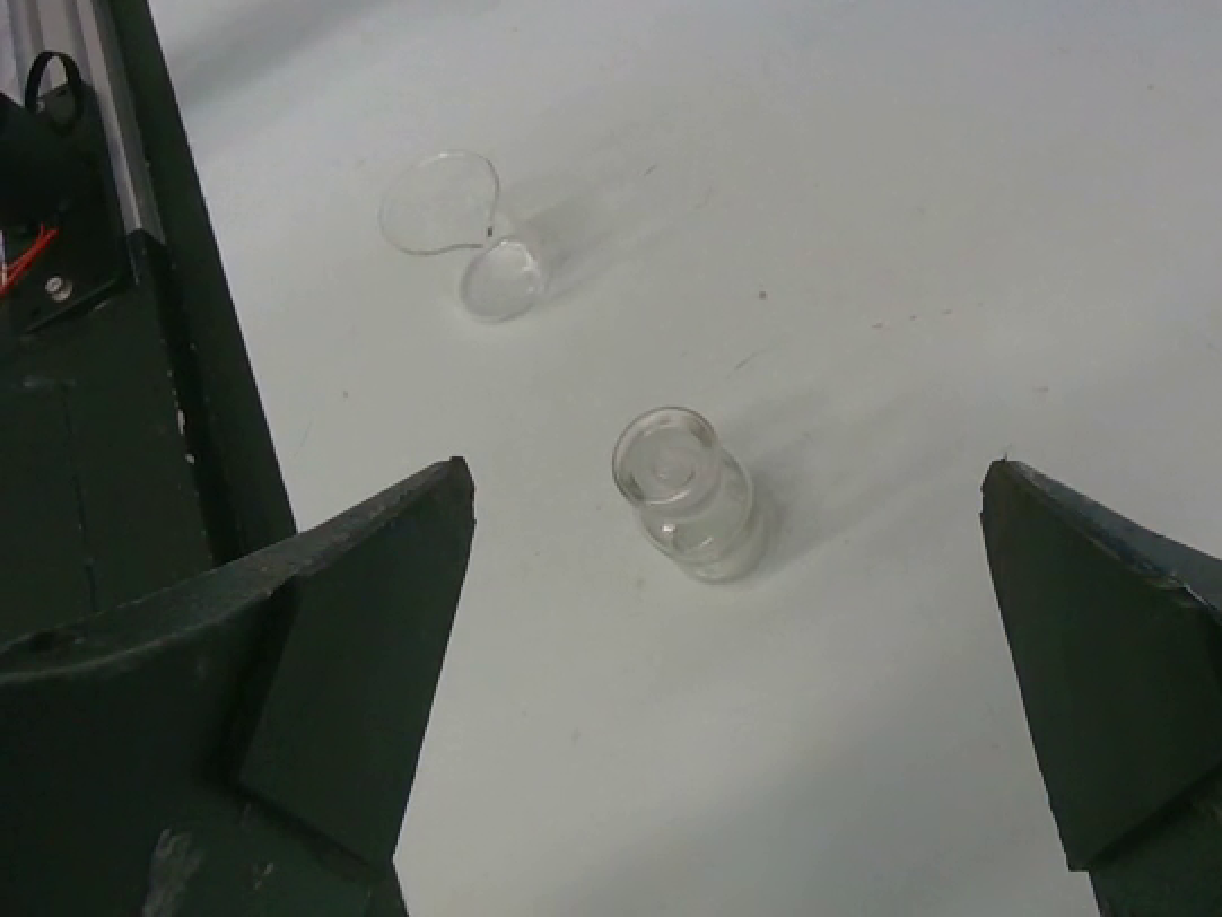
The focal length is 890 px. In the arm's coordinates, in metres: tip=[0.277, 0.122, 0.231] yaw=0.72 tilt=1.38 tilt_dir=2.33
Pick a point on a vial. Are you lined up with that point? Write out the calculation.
Vial: at (685, 488)
Going straight down, the gripper lands at: (825, 689)
Gap right in the picture ≈ -0.037 m
Gap up in the picture ≈ 0.051 m
Picture right, in the arm's axes = (cos(yaw), sin(yaw)) = (cos(0.72), sin(0.72)) = (0.752, 0.659)
Picture up, in the arm's axes = (-sin(yaw), cos(yaw)) = (-0.659, 0.752)
Move = gap right × picture right + gap up × picture up = -0.037 × (0.752, 0.659) + 0.051 × (-0.659, 0.752) = (-0.061, 0.014) m
Goal = tip + move = (0.277, 0.122) + (-0.061, 0.014) = (0.216, 0.136) m
Distance to move = √((-0.061)² + 0.014²) = 0.063 m
Lined up (within 0.02 m)? 0.063 ≥ 0.02, so no
